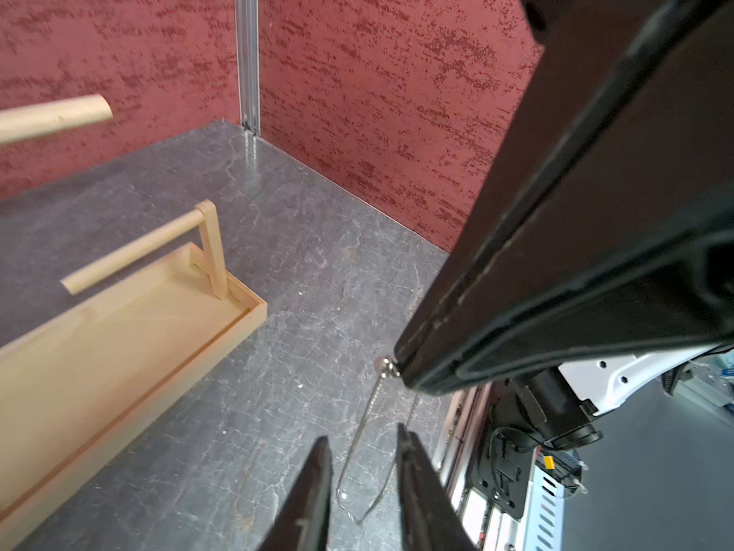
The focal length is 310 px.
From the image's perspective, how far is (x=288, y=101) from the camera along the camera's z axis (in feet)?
2.345

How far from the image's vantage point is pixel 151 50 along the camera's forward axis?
0.538m

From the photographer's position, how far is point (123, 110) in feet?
1.801

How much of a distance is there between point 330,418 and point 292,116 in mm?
636

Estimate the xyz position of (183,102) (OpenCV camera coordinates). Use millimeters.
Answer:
(-378, -332, 633)

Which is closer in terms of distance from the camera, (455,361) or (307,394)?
(455,361)

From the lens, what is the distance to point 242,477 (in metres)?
0.327

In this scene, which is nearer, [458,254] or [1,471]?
[458,254]

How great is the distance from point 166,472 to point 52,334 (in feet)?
0.633

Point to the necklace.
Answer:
[381,365]

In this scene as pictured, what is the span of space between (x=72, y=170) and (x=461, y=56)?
67.6cm

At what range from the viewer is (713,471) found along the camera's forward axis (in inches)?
18.41

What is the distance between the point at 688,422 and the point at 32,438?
885 mm

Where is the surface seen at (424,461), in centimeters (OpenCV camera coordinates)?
(1.5, 4.5, 8.1)

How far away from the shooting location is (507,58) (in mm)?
471

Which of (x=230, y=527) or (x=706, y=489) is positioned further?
(x=706, y=489)

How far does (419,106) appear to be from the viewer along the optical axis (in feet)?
1.879

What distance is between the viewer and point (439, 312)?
0.073 metres
